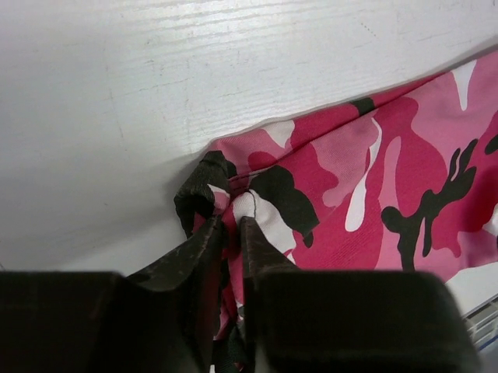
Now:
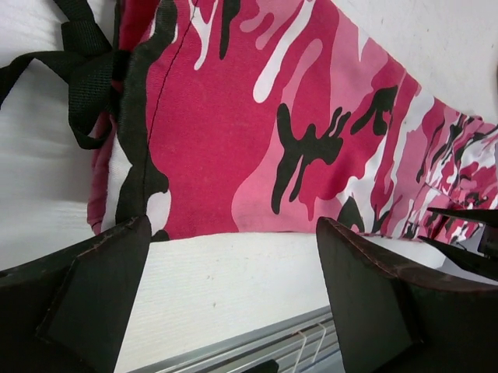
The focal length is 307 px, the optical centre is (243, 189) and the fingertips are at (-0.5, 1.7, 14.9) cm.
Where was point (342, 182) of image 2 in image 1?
[492, 198]
